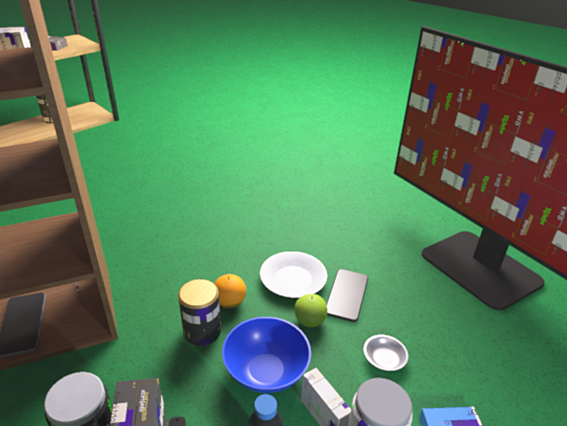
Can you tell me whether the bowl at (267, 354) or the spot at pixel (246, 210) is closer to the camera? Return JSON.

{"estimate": "bowl at (267, 354)"}

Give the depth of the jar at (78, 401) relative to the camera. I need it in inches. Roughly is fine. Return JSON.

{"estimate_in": 25}

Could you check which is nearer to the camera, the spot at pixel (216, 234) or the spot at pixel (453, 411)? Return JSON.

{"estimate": "spot at pixel (453, 411)"}

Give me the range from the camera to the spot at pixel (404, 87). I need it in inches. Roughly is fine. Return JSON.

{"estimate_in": 80}

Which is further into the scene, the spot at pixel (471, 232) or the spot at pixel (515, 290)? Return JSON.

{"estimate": "spot at pixel (471, 232)"}

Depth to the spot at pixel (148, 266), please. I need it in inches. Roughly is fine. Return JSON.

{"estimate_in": 42}

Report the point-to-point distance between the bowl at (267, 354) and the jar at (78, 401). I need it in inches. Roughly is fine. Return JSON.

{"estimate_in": 14}

